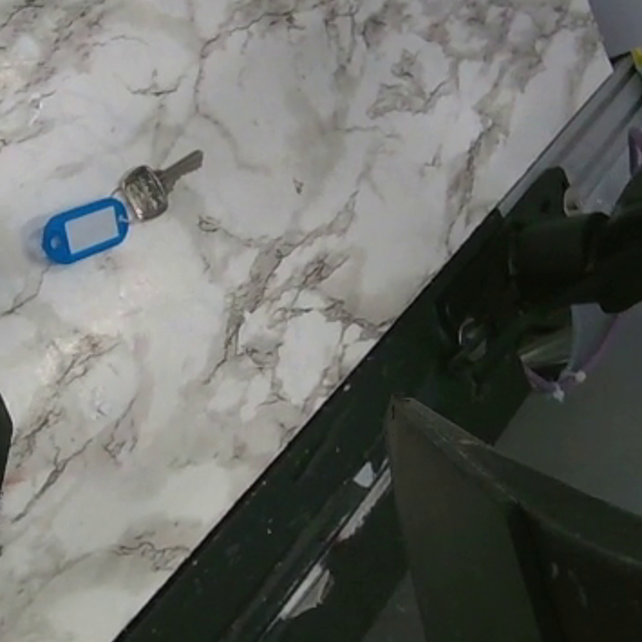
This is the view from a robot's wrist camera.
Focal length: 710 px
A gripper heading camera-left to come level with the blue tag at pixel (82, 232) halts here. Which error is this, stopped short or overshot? stopped short
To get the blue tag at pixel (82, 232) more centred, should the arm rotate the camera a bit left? yes
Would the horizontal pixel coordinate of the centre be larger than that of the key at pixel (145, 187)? yes
